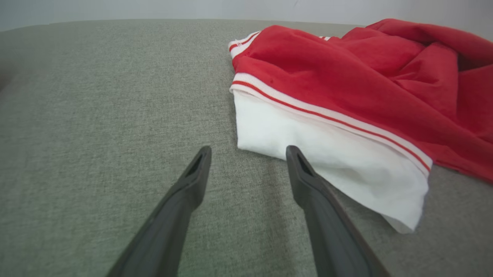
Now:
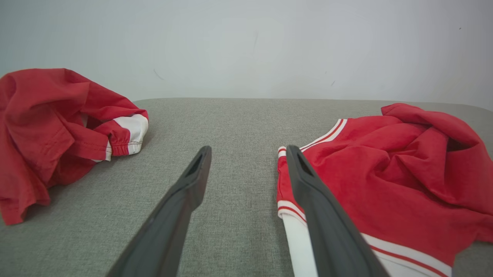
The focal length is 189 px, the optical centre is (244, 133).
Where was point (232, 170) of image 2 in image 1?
[148, 127]
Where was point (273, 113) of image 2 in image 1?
[218, 34]
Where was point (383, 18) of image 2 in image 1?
out of view
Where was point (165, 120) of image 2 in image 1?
[37, 55]
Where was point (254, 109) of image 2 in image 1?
[189, 30]
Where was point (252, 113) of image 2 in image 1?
[186, 35]
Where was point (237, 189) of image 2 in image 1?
[158, 161]
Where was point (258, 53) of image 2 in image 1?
out of view
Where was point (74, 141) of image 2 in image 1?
out of view
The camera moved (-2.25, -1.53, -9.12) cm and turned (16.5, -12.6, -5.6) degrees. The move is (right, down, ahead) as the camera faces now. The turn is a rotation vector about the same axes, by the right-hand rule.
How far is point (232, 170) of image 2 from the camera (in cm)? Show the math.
Same point in image 1: (148, 127)
Lens distortion: small
With the camera's turn undone = (148, 127) rotated by (-16.5, 12.6, 5.6) degrees = (193, 174)
Disparity in x = 193 - 232 = -39 px
Pixels from centre = 193 - 244 = -51 px
Depth = (focal length * move right - pixels from centre * move ahead) / disparity = (189 * (-2.25) - (-51) * (-9.12)) / (-39) = (-425.25 - 465.12) / (-39) = -890.37 / (-39) = 22.8 cm
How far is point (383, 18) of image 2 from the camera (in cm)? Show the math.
Same point in image 1: out of view, so can't triangulate
Depth by eye ≈ 50.5 cm
